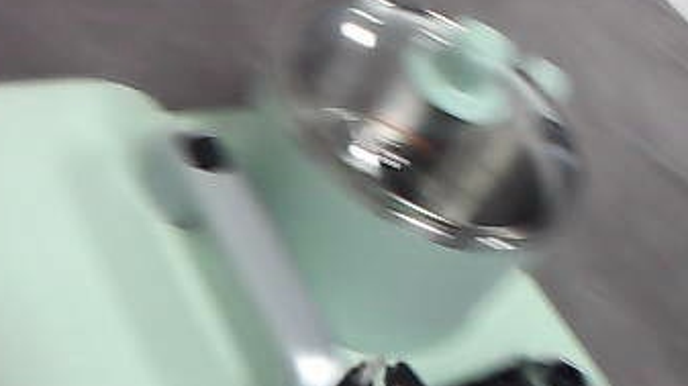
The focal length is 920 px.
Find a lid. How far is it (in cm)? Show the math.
Location: (419, 105)
Edges: (286, 38), (575, 195)
Span in pixels = √((575 − 286)² + (195 − 38)²) = 329 px
Real span ≈ 15.7 cm
Distance = focal length × real span / span in pixels = 920 × 15.7 / 329 = 43.9 cm
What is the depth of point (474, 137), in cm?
45.0
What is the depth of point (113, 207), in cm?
38.4
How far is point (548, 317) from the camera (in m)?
0.508
